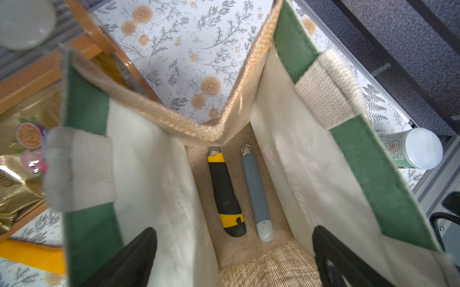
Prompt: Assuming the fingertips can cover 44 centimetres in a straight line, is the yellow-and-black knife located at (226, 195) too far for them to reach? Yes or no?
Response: No.

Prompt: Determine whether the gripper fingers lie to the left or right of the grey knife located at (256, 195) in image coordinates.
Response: Left.

